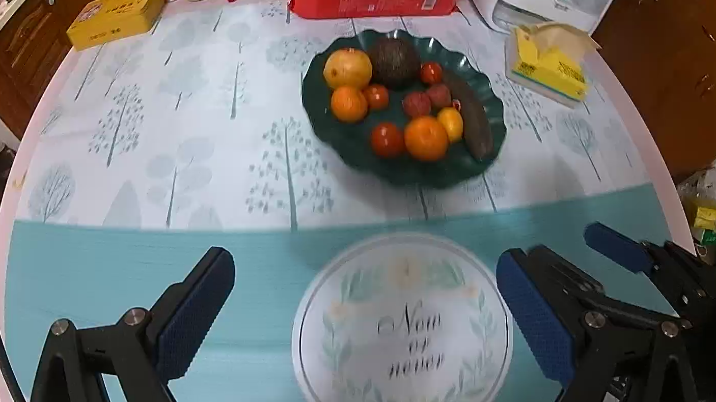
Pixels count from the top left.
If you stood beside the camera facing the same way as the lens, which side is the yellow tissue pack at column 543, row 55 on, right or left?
Right.

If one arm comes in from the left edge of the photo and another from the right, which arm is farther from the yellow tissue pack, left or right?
Left.

